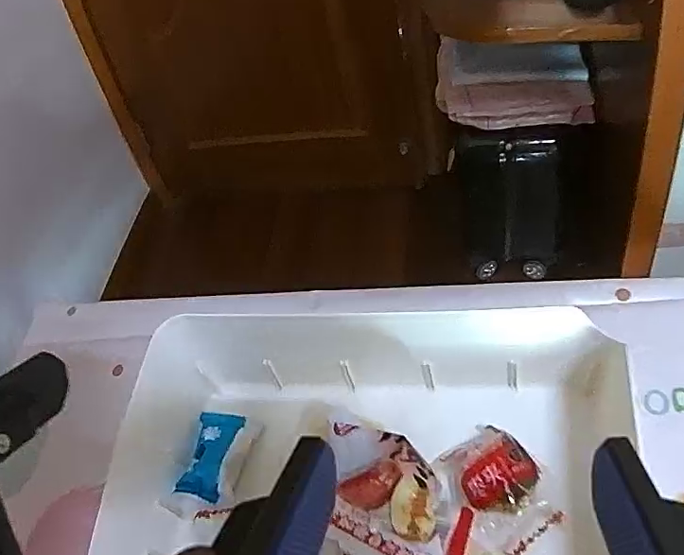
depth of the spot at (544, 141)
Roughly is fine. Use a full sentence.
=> From the lens, the spot at (544, 141) is about 992 millimetres away.
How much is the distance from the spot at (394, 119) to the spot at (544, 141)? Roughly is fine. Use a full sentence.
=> Measured in 3D, the distance from the spot at (394, 119) to the spot at (544, 141) is 500 millimetres.
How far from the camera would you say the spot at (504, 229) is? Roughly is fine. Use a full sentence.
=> Relative to the camera, the spot at (504, 229) sits at a depth of 1163 millimetres.
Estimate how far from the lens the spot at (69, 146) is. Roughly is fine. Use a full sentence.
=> The image puts the spot at (69, 146) at a depth of 1345 millimetres.
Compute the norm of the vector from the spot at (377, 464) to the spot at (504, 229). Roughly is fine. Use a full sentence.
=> Taking depth into account, the spot at (377, 464) and the spot at (504, 229) are 944 millimetres apart.
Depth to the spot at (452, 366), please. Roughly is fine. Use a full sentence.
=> The distance from the camera to the spot at (452, 366) comes out to 386 millimetres.
